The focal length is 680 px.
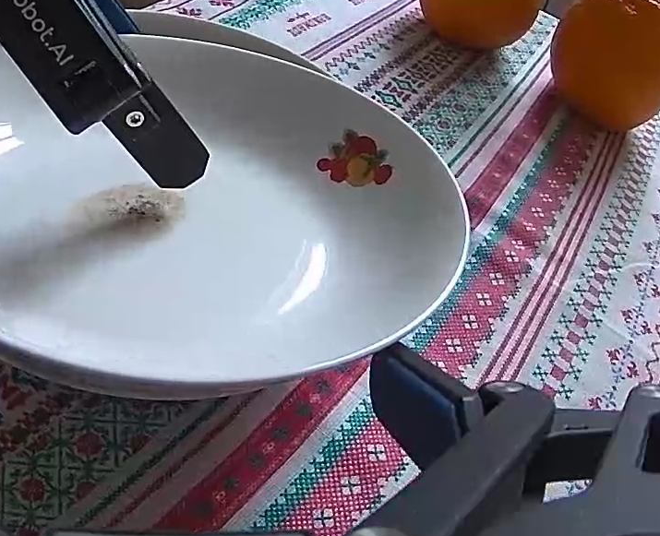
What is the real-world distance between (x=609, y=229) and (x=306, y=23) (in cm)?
20.4

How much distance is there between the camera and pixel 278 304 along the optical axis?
0.171 metres

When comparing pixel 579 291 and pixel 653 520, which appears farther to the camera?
pixel 579 291

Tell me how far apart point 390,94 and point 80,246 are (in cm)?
21.8

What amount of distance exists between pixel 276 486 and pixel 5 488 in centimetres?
7.8

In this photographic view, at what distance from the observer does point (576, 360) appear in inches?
10.44

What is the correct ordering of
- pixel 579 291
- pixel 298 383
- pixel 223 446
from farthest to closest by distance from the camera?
1. pixel 579 291
2. pixel 298 383
3. pixel 223 446

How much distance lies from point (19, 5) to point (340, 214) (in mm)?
107

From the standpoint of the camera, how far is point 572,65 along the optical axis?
0.375 metres

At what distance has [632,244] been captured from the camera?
33.0cm

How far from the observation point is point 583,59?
37.0 centimetres

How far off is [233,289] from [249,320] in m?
0.013

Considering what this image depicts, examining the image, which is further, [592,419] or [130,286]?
[130,286]

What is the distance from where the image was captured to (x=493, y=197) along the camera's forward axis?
31.7 centimetres

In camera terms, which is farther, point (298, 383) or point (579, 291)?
point (579, 291)

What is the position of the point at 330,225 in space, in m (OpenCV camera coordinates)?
(0.000, -0.012, 0.201)

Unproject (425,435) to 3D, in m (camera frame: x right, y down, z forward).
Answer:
(0.017, 0.029, 0.116)

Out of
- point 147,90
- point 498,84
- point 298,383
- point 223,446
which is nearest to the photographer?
point 147,90

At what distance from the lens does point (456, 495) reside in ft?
0.237

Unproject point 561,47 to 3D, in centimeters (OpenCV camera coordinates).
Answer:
(14.3, -12.5, 38.0)

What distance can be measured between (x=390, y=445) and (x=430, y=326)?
55mm

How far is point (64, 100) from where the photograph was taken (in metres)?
0.147

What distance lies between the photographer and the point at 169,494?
184 millimetres
